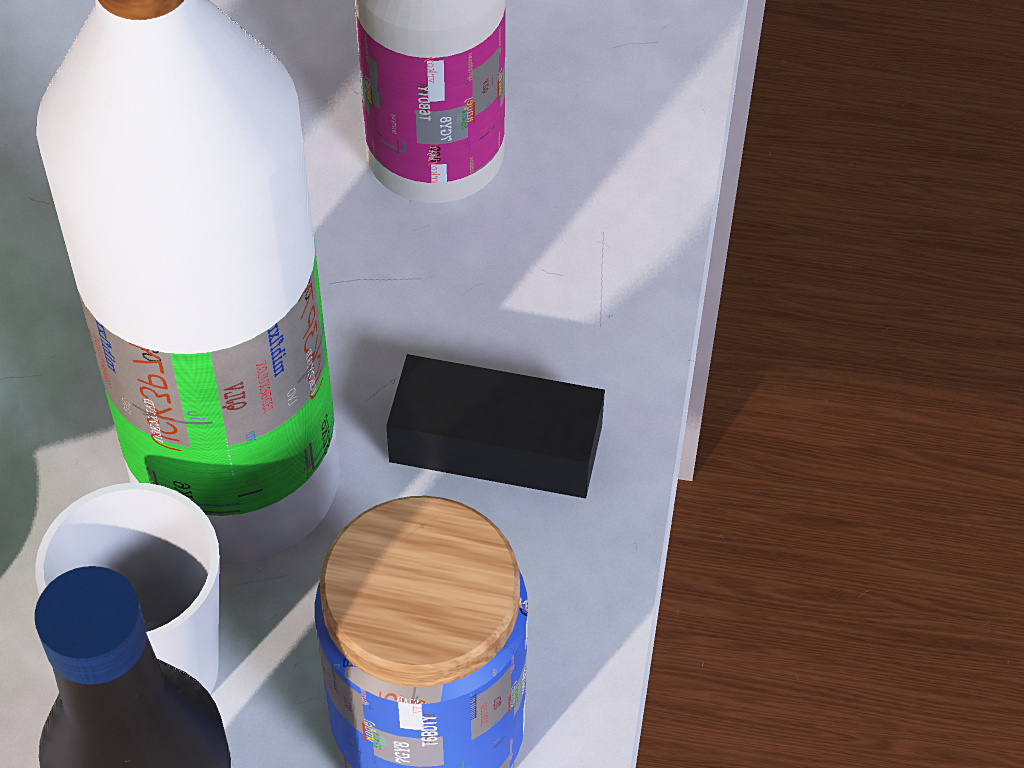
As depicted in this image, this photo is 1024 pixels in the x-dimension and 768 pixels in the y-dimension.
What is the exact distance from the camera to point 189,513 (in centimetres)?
80.3

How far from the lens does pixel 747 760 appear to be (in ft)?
5.300

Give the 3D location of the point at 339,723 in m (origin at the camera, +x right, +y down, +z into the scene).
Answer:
(-0.064, 0.126, 0.797)

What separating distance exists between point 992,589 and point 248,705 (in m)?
0.972

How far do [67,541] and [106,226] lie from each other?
0.498ft

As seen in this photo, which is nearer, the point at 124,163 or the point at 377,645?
the point at 124,163

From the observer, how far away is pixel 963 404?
1.793 metres

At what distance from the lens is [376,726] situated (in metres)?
0.769

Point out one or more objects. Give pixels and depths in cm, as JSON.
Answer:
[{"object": "block", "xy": [495, 425], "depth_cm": 89.5}]

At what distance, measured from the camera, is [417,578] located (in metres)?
0.749

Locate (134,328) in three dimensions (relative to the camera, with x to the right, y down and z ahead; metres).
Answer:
(-0.133, -0.020, 0.755)

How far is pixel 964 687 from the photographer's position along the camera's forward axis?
64.97 inches

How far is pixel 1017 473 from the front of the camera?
1.757 m

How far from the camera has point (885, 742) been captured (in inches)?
63.96

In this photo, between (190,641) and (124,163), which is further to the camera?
(190,641)

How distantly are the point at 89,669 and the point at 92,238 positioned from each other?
0.544 ft

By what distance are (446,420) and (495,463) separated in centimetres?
2.8

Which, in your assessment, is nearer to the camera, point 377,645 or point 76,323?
point 377,645
